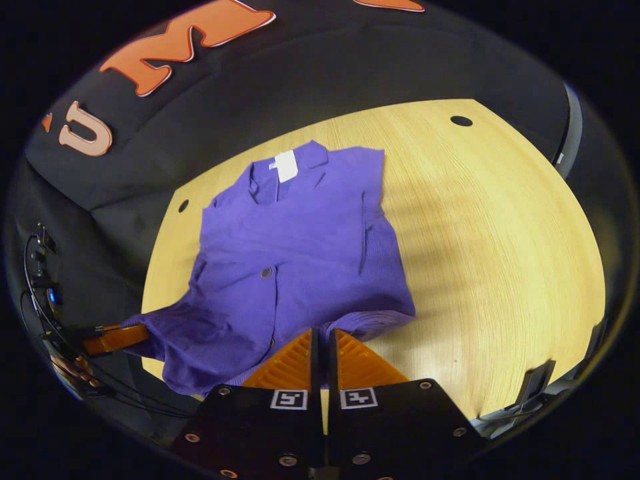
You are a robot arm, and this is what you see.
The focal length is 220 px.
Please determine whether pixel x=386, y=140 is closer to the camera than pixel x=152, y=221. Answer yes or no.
yes
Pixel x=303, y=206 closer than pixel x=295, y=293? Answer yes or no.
no
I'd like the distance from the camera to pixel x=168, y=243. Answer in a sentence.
From the lens, pixel x=168, y=243 is about 0.543 m away.
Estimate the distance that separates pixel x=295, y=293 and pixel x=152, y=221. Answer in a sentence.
The actual distance between pixel x=295, y=293 and pixel x=152, y=221 is close to 0.840 m.
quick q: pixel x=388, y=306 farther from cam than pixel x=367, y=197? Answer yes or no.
no
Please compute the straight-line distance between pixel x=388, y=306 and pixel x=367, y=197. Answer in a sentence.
Pixel x=388, y=306 and pixel x=367, y=197 sit about 0.186 m from each other.
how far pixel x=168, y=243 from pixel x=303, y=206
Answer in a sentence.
In the real scene, pixel x=168, y=243 and pixel x=303, y=206 are separated by 0.473 m, point to point.
